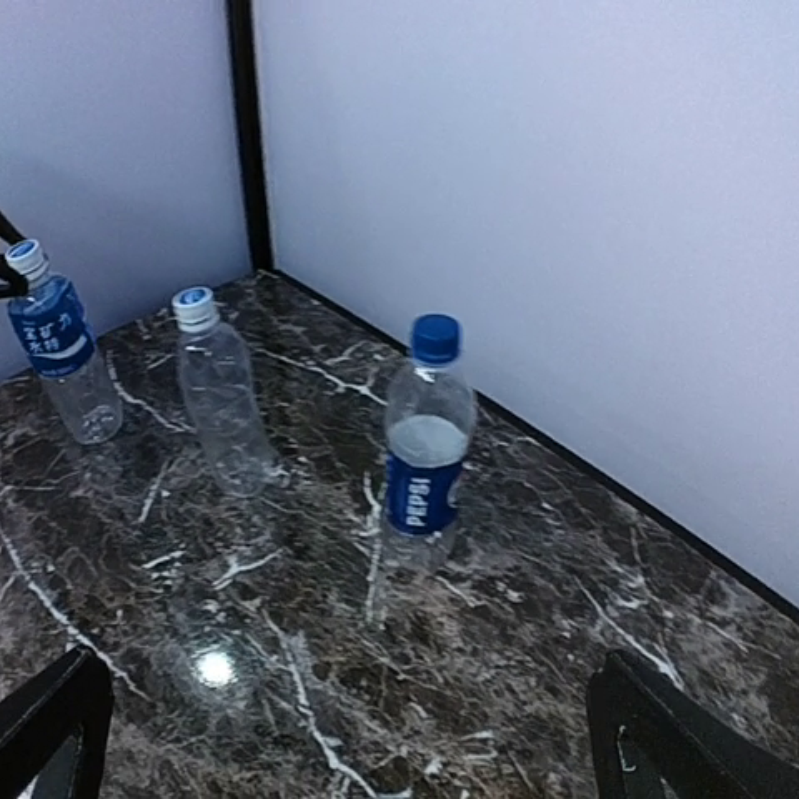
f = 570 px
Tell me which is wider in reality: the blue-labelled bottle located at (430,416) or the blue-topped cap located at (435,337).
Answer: the blue-labelled bottle
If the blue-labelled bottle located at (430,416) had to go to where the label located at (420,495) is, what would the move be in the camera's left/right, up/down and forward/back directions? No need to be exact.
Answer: 0 cm to the left, 6 cm down and 4 cm forward
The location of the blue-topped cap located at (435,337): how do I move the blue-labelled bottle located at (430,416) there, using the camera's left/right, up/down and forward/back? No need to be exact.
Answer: 0 cm to the right, 5 cm up and 2 cm back
